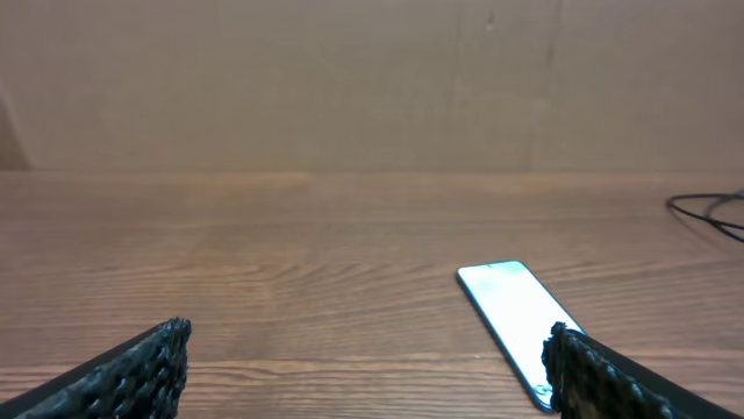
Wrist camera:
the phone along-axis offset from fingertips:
194 mm
